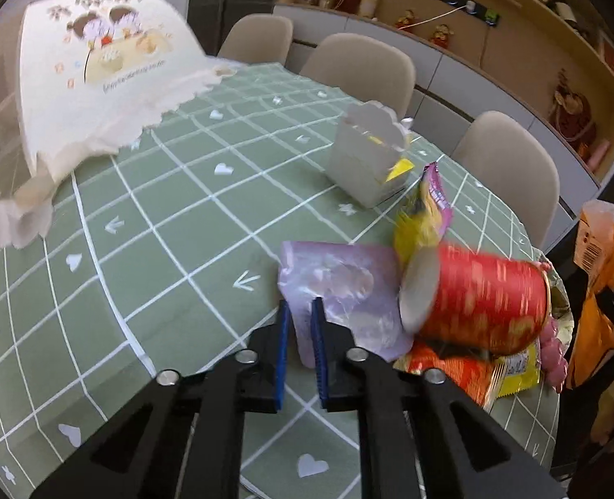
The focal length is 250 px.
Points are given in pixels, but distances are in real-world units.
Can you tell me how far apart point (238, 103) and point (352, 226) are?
228 millimetres

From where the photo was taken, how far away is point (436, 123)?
2.661ft

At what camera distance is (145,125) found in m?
0.209

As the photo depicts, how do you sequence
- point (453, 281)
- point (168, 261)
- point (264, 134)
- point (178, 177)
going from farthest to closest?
1. point (264, 134)
2. point (178, 177)
3. point (168, 261)
4. point (453, 281)

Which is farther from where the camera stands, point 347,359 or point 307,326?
point 307,326

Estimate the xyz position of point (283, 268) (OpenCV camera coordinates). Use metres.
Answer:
(-0.013, 0.011, 0.140)

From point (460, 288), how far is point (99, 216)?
23.3 centimetres

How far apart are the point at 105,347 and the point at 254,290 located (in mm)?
92

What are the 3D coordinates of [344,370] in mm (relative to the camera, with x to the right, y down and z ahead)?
(12, 39, 74)

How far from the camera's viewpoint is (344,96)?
0.382m

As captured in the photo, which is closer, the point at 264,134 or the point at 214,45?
the point at 264,134

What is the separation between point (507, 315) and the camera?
0.104 meters

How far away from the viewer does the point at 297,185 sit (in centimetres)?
19.9

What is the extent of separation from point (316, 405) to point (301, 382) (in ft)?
0.049

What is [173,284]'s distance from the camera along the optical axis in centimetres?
12.6

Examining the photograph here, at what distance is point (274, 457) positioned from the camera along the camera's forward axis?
0.087 metres

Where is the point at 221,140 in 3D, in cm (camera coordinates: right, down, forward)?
(-8.1, -10.5, 21.8)

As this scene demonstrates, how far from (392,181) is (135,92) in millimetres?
291

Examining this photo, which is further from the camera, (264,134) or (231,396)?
(264,134)

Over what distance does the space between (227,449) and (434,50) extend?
3.581 feet

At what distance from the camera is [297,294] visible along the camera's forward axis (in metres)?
0.133

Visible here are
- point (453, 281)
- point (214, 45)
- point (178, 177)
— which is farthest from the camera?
point (214, 45)

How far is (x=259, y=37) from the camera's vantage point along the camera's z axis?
0.849m
